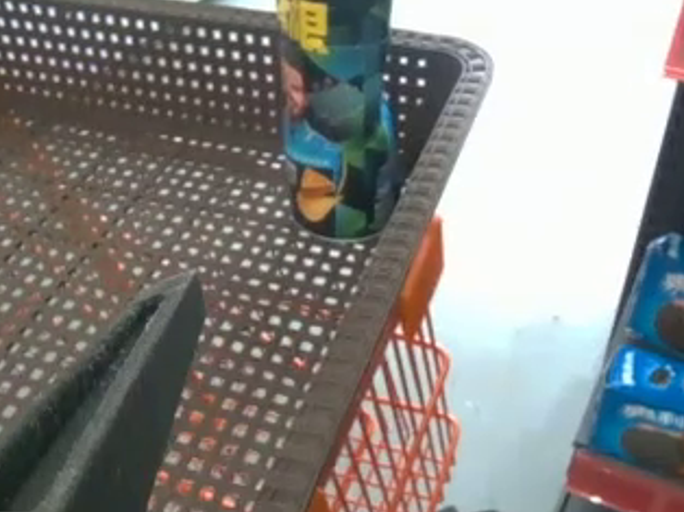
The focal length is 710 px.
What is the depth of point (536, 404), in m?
1.314
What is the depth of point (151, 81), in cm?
45.5
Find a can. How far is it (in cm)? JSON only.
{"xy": [338, 77], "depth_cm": 31.1}
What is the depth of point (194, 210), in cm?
41.5
